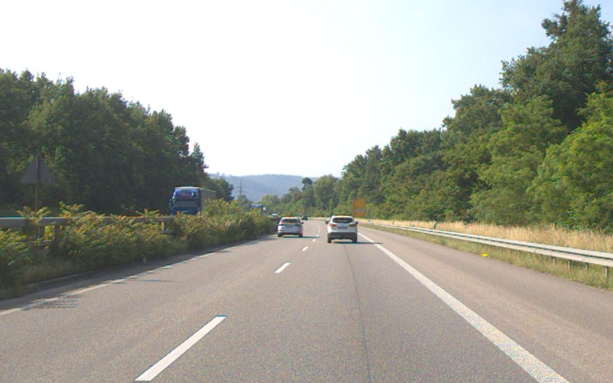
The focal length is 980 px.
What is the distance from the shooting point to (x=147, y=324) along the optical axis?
14.2 m

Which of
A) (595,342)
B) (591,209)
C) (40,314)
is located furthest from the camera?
(591,209)

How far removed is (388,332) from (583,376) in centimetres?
409

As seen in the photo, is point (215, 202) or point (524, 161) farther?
point (524, 161)

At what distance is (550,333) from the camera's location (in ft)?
43.8

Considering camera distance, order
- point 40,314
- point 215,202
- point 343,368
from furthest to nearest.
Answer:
point 215,202 → point 40,314 → point 343,368

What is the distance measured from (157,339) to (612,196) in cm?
3936

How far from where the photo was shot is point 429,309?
16779mm

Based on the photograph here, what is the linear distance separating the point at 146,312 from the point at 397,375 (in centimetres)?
714

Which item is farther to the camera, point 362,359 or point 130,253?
point 130,253

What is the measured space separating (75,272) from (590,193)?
36320mm

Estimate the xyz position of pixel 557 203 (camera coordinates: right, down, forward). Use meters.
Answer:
(14.42, 0.63, 55.76)

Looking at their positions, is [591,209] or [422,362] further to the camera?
[591,209]

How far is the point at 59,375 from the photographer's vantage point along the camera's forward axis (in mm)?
9613

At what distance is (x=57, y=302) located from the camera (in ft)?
57.2

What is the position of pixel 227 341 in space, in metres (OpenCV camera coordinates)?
(-0.99, 1.78, 12.31)

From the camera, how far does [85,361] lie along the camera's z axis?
10.5 meters

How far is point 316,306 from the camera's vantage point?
671 inches

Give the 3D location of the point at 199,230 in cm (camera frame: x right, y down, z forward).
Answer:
(-453, 159, 4207)

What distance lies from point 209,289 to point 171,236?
15398 mm

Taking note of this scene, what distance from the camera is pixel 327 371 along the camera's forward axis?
32.4 feet

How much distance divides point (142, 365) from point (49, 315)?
566cm

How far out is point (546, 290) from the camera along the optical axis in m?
21.4
